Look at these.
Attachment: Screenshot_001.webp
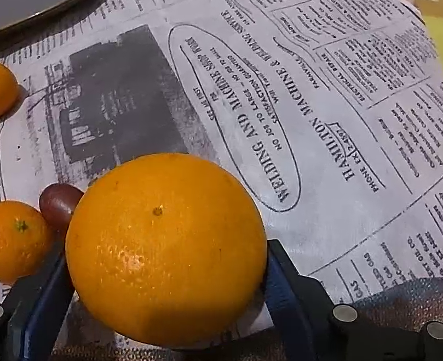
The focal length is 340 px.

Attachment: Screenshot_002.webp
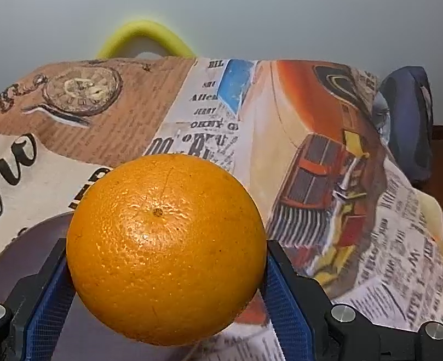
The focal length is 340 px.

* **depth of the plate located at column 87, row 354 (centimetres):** 21.2
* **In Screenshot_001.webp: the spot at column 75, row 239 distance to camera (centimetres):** 9.1
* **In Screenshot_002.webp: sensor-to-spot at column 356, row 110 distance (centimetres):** 45.8
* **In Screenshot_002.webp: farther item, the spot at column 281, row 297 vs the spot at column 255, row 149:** spot at column 255, row 149
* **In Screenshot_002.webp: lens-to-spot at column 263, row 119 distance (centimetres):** 43.6
